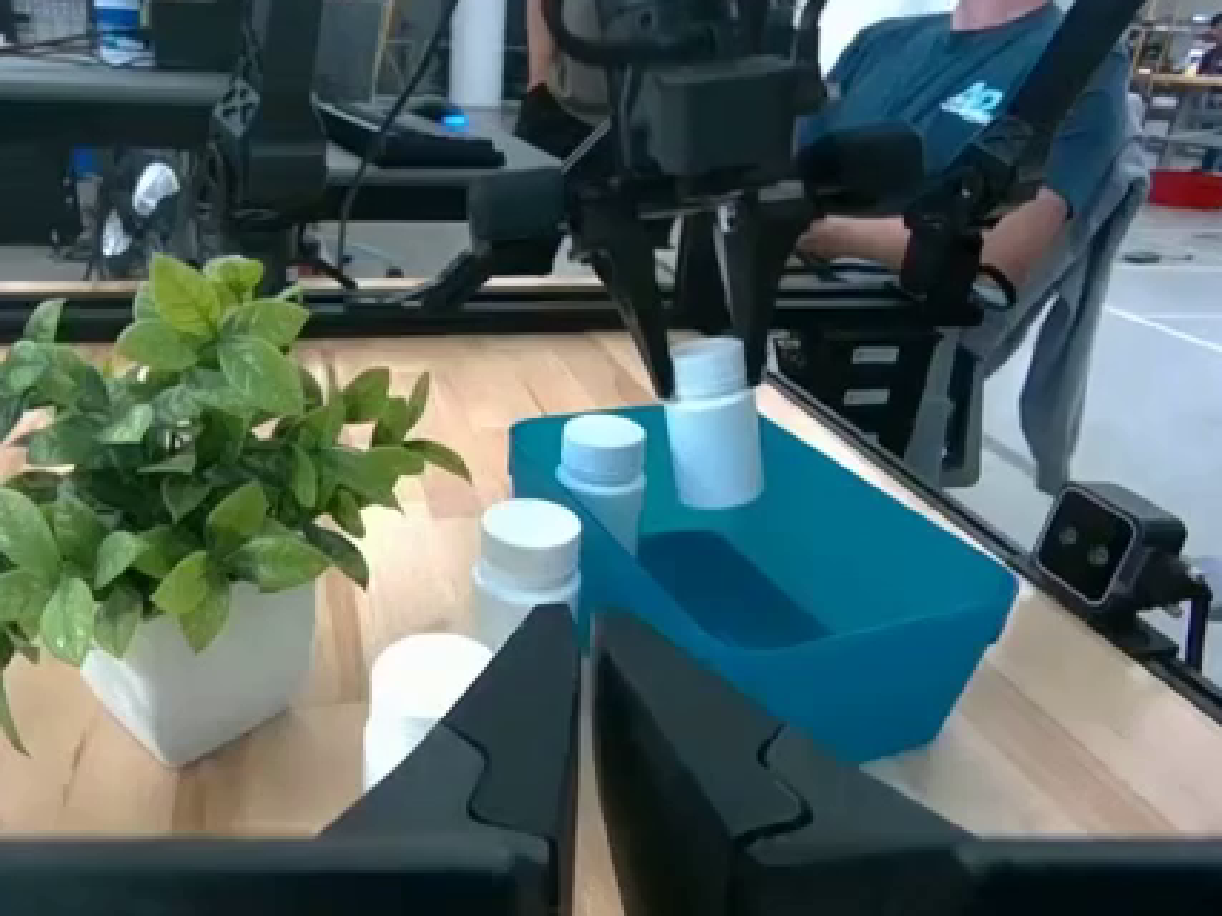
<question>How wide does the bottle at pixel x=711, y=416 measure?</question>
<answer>4 cm</answer>
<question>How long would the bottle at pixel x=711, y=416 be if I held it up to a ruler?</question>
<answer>7 cm</answer>
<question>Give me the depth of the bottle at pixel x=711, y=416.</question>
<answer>37 cm</answer>
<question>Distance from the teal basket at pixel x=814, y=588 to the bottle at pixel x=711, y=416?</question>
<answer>11 cm</answer>
